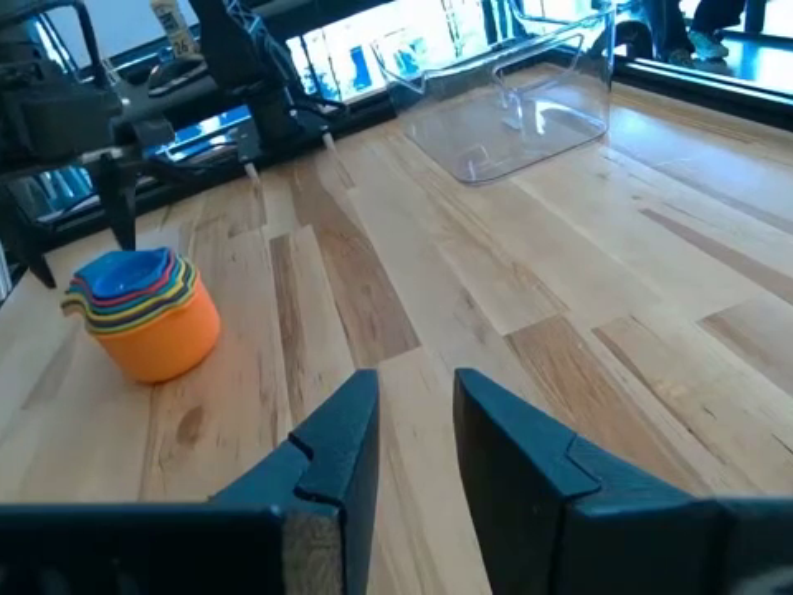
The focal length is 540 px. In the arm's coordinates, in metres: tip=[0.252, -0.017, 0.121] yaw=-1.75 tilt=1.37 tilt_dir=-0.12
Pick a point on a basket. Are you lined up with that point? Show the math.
Basket: pixel (526, 99)
Spot straight below the gripper: below the picture
Gap right in the picture ≈ 0.106 m
Gap up in the picture ≈ 0.388 m
Picture right, in the arm's axes = (cos(yaw), sin(yaw)) = (cos(-1.75), sin(-1.75)) = (-0.178, -0.984)
Picture up, in the arm's axes = (-sin(yaw), cos(yaw)) = (0.984, -0.178)
Move = gap right × picture right + gap up × picture up = 0.106 × (-0.178, -0.984) + 0.388 × (0.984, -0.178) = (0.363, -0.173) m
Goal = tip + move = (0.252, -0.017) + (0.363, -0.173) = (0.615, -0.190) m
Distance to move = √(0.363² + (-0.173)²) = 0.402 m
Lined up (within 0.02 m)? 0.402 ≥ 0.02, so no
